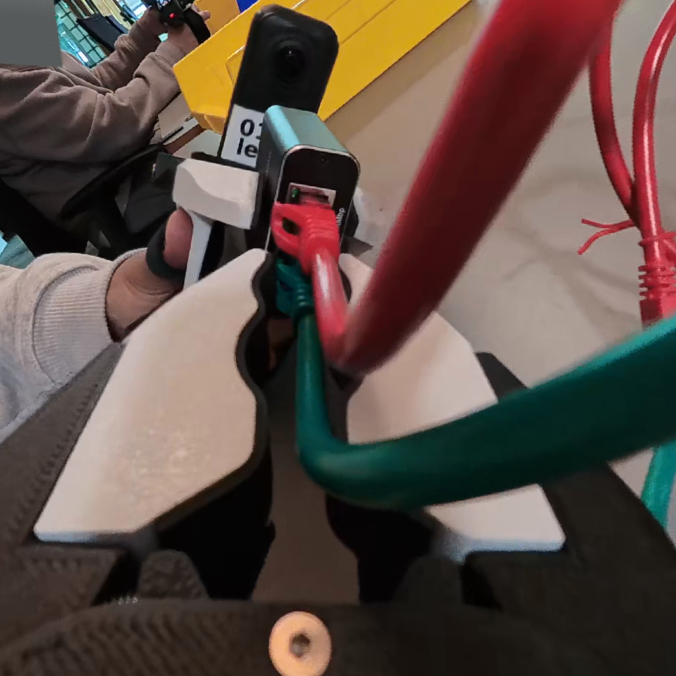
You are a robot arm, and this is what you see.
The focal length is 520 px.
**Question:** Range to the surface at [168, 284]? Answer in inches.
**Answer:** About 9 inches.

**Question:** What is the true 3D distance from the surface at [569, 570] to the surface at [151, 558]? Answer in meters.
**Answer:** About 0.05 meters.

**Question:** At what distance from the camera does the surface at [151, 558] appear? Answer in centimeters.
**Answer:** About 6 centimeters.

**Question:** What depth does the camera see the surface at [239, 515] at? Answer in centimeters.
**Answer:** About 7 centimeters.

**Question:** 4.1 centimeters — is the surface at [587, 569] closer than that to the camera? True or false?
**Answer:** False.

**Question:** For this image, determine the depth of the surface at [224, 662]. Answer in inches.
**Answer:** About 2 inches.

